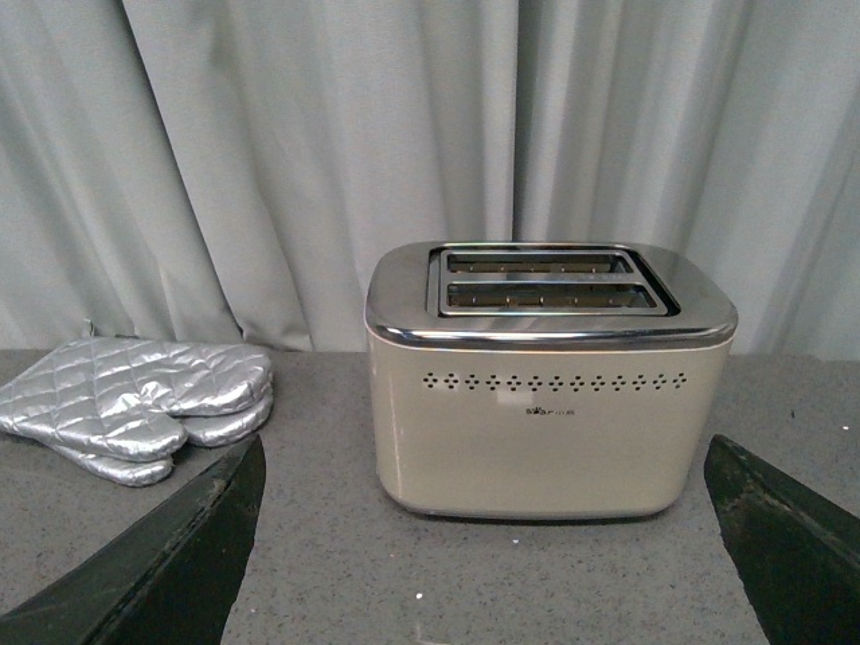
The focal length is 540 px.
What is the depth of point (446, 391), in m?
0.35
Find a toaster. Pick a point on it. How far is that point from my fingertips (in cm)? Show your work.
Where the fingertips would meet: at (472, 449), depth ≈ 10.0 cm
Toaster: at (544, 375), depth ≈ 33.6 cm
Forward = object depth - fingertip depth = 33.6 - 10.0 = 23.6 cm
Right of the fingertips ≈ 6.4 cm
Down from the fingertips ≈ 0.7 cm
Straight-line distance = √(forward² + right² + down²) = √(23.6² + 6.4² + 0.7²) = 24.5 cm
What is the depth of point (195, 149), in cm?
49.2
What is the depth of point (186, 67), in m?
0.46
